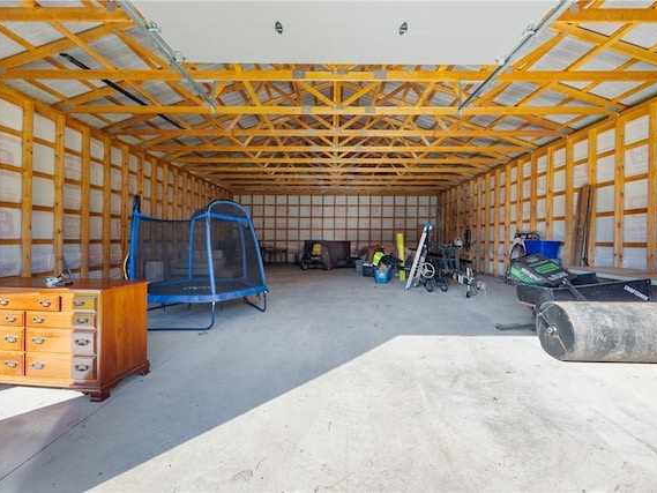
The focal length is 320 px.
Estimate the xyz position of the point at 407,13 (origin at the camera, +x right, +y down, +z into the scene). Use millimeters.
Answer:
(734, -2185, 2991)

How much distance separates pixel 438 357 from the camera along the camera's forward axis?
3.45 meters

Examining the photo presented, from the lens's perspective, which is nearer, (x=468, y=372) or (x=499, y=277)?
(x=468, y=372)

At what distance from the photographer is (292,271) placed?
488 inches

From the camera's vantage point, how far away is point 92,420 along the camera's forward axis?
7.20ft

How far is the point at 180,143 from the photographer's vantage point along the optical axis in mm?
9061

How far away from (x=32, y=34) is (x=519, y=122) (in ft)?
29.8

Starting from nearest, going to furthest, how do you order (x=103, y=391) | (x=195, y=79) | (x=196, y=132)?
(x=103, y=391), (x=195, y=79), (x=196, y=132)

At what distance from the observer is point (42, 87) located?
16.3 ft

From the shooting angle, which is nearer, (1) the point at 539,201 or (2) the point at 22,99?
(2) the point at 22,99

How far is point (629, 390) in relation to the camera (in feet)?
8.98

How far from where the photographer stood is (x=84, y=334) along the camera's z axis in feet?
8.05

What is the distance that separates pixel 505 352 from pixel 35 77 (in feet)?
23.3

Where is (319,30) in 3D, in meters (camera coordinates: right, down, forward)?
(-0.10, -2.24, 3.32)

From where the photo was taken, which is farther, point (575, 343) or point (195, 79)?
point (195, 79)

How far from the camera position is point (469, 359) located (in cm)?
338

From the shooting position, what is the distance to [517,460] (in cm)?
184

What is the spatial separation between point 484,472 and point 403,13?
365cm

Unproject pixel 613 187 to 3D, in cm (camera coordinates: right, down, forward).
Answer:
(555, -114, 622)

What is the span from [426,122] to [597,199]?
192 inches

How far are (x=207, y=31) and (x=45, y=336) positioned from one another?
10.5 ft

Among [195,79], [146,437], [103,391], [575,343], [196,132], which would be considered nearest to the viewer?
[146,437]

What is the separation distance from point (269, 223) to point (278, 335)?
12485 mm
